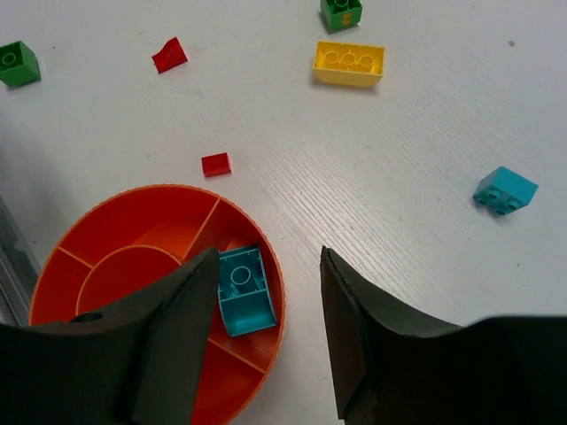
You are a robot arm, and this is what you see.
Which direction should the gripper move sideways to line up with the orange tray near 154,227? left
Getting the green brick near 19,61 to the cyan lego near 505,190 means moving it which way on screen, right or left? right
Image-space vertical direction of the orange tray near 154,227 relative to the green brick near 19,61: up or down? down
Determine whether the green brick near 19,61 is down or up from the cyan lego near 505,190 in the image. up
